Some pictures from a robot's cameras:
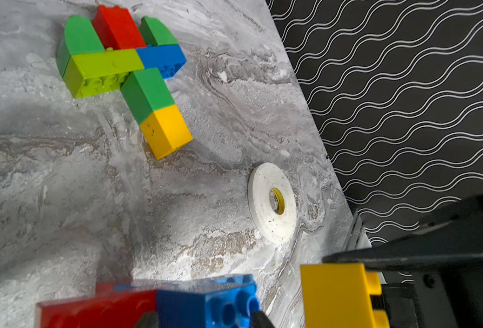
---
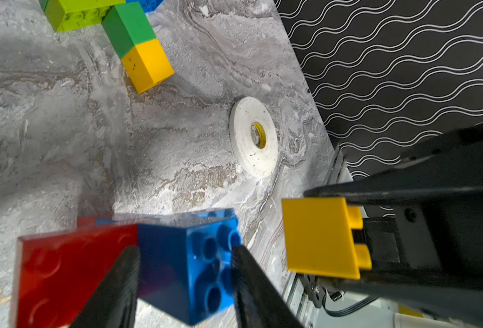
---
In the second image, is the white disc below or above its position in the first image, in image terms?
Above.

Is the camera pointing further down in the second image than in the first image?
Yes.

